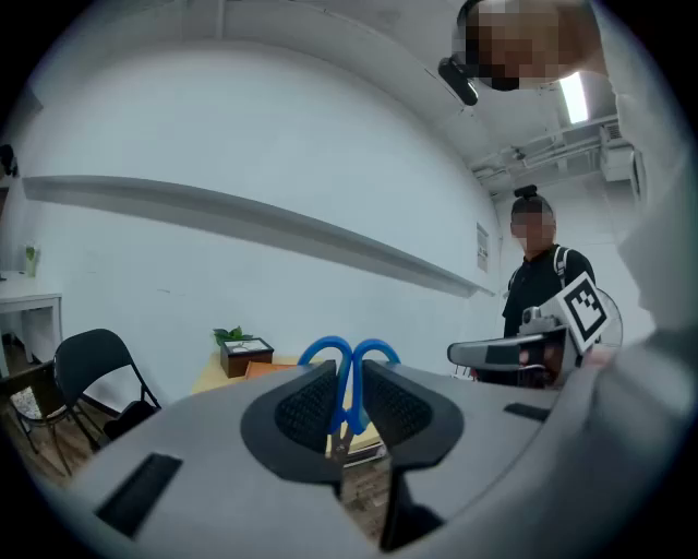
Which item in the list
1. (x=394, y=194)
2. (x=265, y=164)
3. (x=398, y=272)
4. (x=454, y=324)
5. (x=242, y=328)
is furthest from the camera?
(x=454, y=324)

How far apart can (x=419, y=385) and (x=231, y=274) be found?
3.094 ft

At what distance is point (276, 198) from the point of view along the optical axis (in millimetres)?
704

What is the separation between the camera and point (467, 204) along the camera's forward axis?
1646 millimetres

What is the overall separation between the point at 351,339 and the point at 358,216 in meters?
0.780

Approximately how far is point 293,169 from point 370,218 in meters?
0.511

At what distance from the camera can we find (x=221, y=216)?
0.716 meters

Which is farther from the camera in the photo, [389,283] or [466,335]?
[466,335]

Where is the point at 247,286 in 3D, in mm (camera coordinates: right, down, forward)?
(-542, 35, 785)

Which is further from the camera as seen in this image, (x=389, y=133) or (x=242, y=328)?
(x=389, y=133)

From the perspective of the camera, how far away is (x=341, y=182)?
0.873 meters

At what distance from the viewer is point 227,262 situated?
2.420ft

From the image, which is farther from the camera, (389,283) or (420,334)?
(420,334)

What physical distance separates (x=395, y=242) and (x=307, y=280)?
0.608m

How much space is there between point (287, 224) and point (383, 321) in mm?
927

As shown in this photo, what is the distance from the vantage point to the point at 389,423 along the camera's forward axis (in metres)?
0.073

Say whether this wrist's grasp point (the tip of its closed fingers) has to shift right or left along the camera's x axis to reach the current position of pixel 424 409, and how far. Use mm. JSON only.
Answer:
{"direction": "right", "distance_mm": 23}

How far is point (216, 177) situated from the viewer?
0.566 metres

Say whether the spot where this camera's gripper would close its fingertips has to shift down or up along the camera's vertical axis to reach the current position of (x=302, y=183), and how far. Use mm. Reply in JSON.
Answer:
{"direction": "up", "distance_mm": 551}

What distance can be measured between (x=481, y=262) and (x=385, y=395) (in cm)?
241.3

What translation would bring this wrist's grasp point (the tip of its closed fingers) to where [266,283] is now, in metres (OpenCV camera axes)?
(-0.457, -0.035, 0.723)

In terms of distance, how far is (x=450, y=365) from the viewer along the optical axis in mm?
1692

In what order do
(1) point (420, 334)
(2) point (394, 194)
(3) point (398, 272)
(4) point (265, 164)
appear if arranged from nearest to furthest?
(4) point (265, 164) → (2) point (394, 194) → (3) point (398, 272) → (1) point (420, 334)

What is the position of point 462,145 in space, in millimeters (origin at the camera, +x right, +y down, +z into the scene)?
(1505, -1789, 1564)

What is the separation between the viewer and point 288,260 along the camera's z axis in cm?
88.6

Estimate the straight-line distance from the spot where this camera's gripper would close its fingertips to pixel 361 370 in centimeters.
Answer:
1.1

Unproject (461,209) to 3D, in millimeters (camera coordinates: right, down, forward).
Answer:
(1258, -797, 1556)
